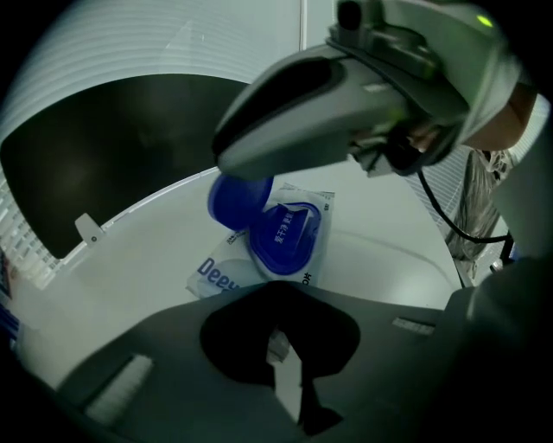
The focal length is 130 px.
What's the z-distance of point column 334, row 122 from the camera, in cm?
4.4cm
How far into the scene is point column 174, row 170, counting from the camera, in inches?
8.9in
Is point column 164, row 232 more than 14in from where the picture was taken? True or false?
false
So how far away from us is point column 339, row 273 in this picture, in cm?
14.9cm
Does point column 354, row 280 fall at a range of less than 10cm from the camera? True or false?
false
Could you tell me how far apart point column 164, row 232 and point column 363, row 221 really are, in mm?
328mm
